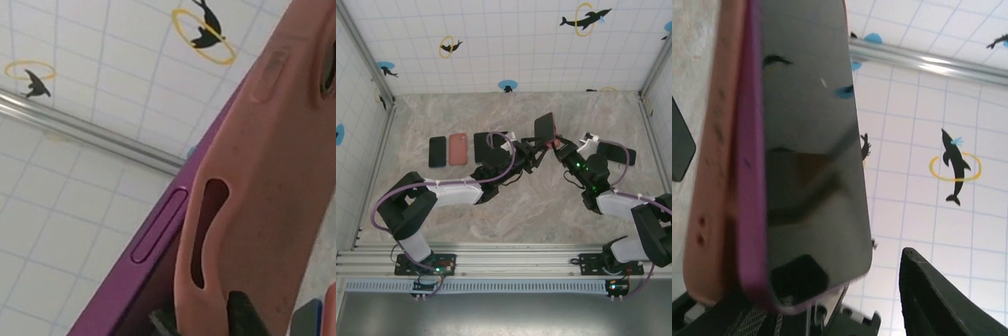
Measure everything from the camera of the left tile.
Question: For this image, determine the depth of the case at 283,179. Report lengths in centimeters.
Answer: 10.7 centimetres

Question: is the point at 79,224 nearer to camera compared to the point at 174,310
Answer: nope

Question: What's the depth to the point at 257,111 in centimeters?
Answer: 10.0 centimetres

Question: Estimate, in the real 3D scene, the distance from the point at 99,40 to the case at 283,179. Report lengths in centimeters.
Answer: 63.9 centimetres

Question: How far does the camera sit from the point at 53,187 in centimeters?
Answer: 87.2 centimetres

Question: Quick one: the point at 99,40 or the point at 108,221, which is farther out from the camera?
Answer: the point at 108,221

